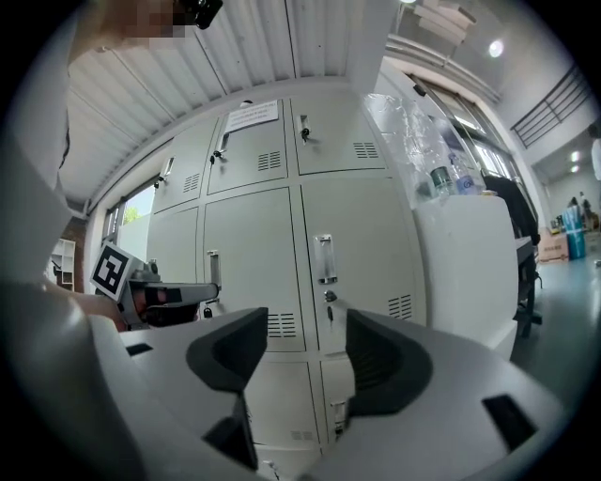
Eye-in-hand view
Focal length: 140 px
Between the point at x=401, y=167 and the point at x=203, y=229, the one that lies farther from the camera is the point at x=401, y=167.
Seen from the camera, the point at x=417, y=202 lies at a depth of 16in.
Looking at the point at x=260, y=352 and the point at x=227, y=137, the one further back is the point at x=227, y=137.
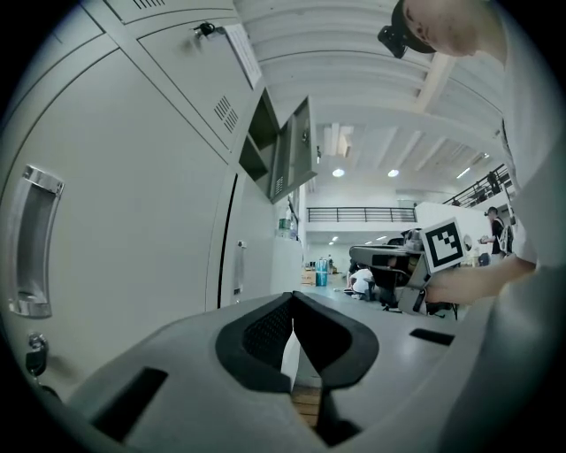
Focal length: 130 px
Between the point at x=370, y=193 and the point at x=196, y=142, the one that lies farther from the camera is the point at x=370, y=193.
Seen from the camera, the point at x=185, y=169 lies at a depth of 6in.
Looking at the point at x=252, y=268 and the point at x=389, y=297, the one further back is the point at x=389, y=297.
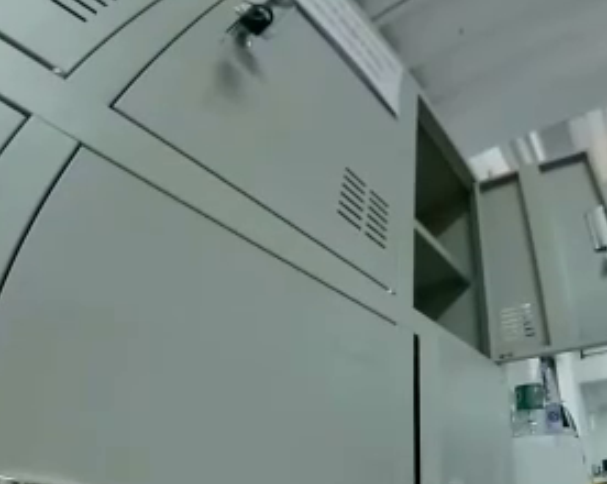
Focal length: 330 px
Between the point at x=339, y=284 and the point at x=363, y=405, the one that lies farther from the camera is the point at x=339, y=284.
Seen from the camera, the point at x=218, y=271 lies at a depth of 8in.
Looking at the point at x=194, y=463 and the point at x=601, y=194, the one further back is the point at x=601, y=194.
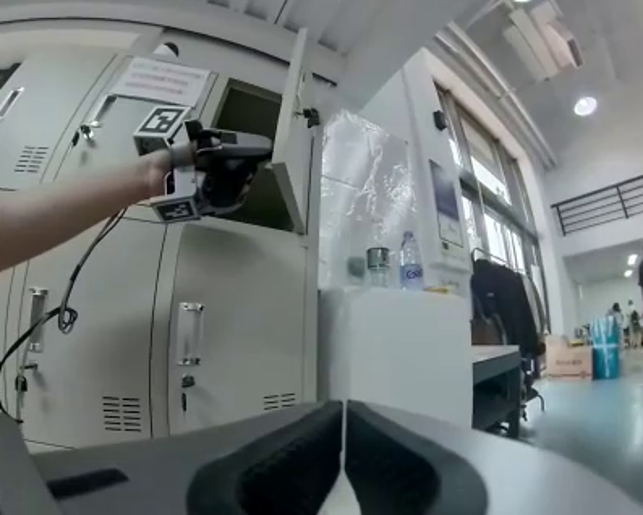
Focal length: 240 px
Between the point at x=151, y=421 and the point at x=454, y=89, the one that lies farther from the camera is the point at x=454, y=89.
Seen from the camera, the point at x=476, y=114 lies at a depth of 137in.
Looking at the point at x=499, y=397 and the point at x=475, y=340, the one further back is the point at x=475, y=340.
